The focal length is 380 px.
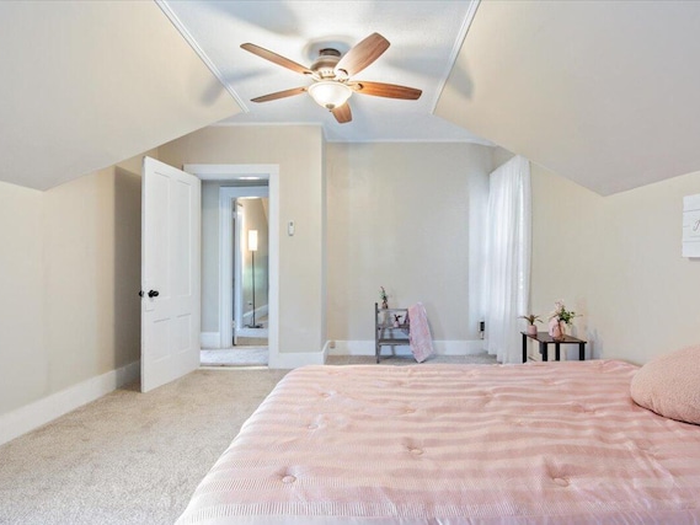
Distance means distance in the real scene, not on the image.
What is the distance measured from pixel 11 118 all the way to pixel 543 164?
3.22 meters

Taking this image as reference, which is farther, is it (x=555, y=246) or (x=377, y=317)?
(x=377, y=317)

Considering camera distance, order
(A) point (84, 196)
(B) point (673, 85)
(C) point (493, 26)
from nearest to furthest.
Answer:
(B) point (673, 85) → (C) point (493, 26) → (A) point (84, 196)

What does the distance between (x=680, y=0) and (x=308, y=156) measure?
3229mm

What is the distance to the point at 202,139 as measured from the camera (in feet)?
13.5

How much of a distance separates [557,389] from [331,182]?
3.50 meters

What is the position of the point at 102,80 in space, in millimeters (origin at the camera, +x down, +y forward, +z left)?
(-1030, 2153, 1396)

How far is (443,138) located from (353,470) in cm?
415

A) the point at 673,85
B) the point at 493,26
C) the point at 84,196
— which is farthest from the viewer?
the point at 84,196

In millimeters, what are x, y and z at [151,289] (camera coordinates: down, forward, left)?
(242, 3382, 1761)

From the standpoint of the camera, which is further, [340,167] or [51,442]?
[340,167]

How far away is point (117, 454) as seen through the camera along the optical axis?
7.40 ft

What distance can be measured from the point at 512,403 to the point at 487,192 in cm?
349

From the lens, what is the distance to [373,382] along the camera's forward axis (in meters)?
1.79

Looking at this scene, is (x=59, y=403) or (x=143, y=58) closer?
(x=143, y=58)

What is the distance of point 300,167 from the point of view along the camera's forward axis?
160 inches

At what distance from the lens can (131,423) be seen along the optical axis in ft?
8.82

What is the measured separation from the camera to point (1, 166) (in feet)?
7.50

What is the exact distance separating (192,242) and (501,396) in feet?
11.2

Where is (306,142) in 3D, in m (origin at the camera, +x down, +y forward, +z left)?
(-1.30, 4.05, 0.46)

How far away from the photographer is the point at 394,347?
4.60 metres

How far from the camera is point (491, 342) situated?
4.26 metres

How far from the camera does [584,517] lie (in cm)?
89
